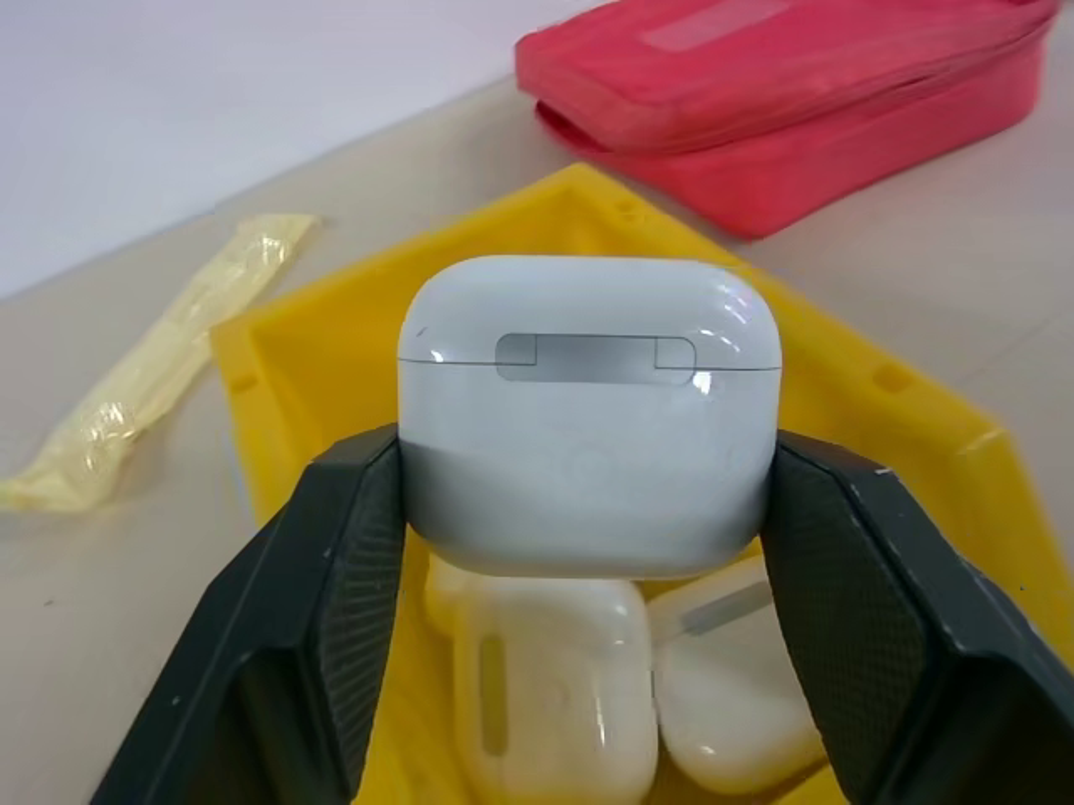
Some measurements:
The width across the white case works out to 5.1cm.
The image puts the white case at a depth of 8.6cm.
